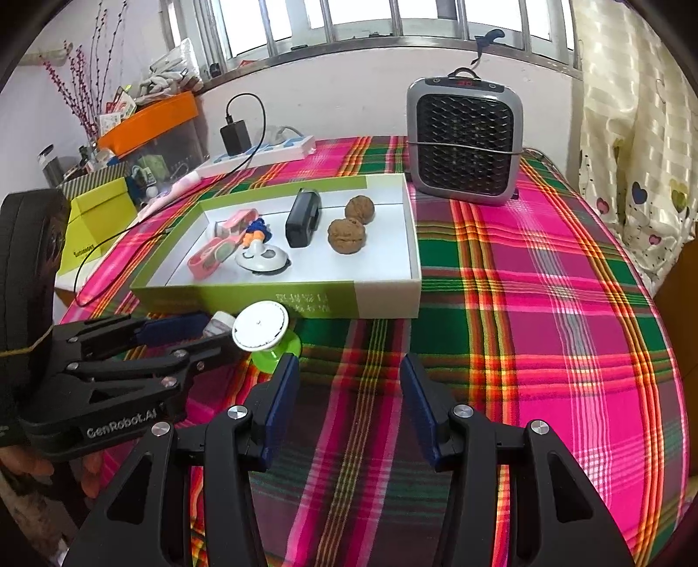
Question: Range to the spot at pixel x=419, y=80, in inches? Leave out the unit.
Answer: 7.6

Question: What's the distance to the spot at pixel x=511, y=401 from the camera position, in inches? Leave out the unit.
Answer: 4.7

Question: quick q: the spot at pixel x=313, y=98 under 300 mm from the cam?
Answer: nope

